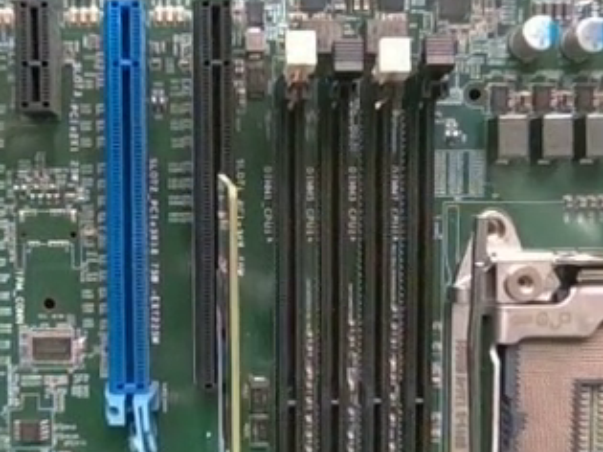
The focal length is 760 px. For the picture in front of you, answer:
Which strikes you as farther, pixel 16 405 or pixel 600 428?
pixel 600 428

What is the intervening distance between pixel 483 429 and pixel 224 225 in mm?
81

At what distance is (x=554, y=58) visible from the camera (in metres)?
0.194

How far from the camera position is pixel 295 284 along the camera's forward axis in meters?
0.183

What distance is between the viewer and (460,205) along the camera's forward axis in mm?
191

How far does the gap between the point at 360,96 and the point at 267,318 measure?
0.188 ft

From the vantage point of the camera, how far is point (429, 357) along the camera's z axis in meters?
0.189

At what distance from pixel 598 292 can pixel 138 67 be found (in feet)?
0.397

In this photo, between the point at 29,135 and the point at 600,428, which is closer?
the point at 29,135

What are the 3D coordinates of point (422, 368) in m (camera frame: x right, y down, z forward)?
(0.029, 0.035, 0.188)

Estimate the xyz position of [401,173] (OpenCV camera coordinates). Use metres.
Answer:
(0.023, -0.013, 0.188)

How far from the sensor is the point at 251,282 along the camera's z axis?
0.601 ft

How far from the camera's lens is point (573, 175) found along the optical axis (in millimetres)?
196

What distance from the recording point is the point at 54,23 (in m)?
0.170

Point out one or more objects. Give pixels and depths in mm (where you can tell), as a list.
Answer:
- ram (226, 343)
- motherboard (50, 267): 176 mm

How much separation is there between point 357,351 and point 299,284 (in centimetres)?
2.2

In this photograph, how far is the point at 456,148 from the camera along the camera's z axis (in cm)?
19.1
